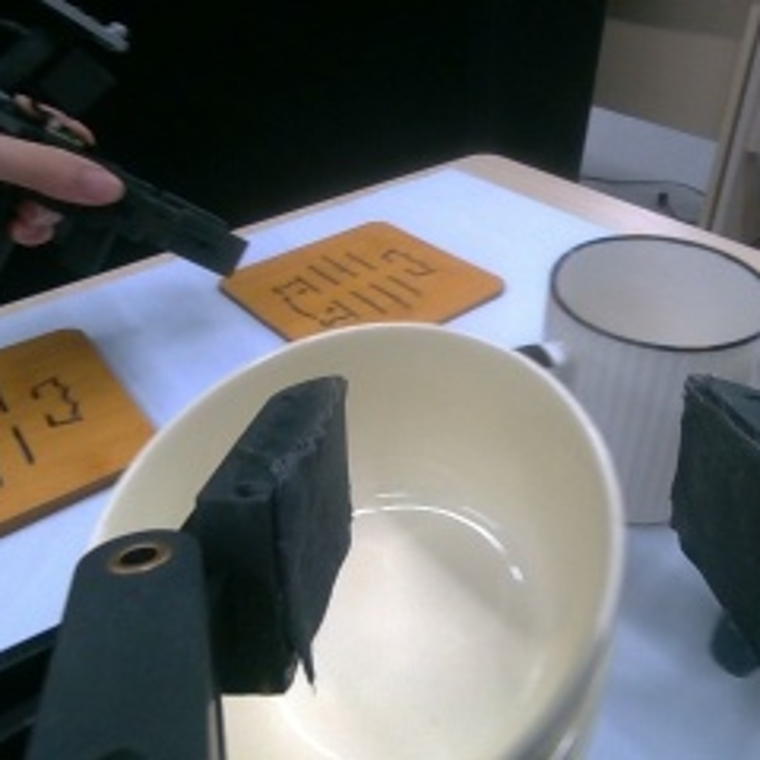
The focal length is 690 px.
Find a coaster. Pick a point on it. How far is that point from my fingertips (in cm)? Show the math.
Where the fingertips would meet: at (507, 421), depth ≈ 11.2 cm
Coaster: at (372, 277), depth ≈ 45.9 cm
Ahead = object depth - fingertip depth = 45.9 - 11.2 = 34.7 cm
Right of the fingertips ≈ -6.3 cm
Down from the fingertips ≈ -7.6 cm
Straight-line distance = √(ahead² + right² + down²) = √(34.7² + (-6.3)² + (-7.6)²) = 36.1 cm
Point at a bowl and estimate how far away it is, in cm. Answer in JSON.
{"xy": [463, 638], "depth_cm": 18.6}
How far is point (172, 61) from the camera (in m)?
0.97
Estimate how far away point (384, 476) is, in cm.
21.3
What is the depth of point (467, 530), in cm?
20.5
